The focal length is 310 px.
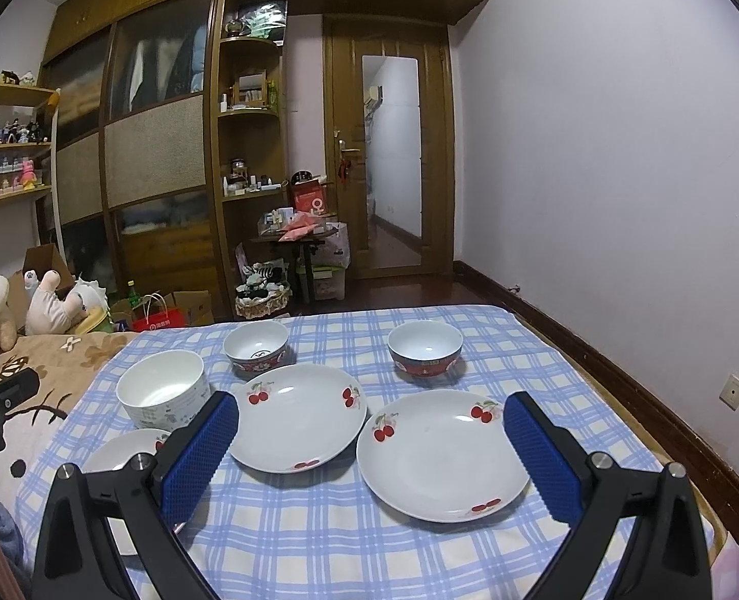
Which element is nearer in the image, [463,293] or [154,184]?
[154,184]

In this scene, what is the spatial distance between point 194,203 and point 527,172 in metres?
1.748

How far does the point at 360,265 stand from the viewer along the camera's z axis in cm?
223.3

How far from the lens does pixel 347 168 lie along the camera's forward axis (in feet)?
6.477

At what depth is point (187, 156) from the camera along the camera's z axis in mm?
1238

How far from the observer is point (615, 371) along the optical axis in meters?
0.937

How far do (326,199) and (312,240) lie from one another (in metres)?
0.633

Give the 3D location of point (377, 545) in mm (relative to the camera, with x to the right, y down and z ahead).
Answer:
(7, 218, 217)

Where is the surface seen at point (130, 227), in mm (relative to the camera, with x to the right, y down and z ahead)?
(-1349, -412, 1361)

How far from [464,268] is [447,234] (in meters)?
0.280

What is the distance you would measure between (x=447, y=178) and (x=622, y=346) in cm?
164.9

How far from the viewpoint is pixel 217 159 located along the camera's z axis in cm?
127.5

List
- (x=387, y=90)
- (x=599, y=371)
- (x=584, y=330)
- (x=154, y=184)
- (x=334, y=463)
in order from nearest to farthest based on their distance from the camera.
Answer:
(x=334, y=463) → (x=599, y=371) → (x=584, y=330) → (x=154, y=184) → (x=387, y=90)

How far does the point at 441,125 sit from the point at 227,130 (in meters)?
1.438

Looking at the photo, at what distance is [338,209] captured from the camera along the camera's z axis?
206.3 cm

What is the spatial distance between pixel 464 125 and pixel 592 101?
1227mm

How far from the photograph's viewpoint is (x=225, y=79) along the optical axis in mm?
1217

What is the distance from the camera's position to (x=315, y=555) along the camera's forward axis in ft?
0.680

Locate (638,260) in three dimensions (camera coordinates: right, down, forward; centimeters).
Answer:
(96.5, -14.6, 81.5)

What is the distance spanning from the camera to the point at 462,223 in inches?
88.37

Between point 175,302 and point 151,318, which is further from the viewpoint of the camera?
point 175,302

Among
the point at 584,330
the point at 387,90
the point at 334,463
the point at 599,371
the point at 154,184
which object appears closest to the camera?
the point at 334,463

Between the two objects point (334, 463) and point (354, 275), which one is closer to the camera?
point (334, 463)
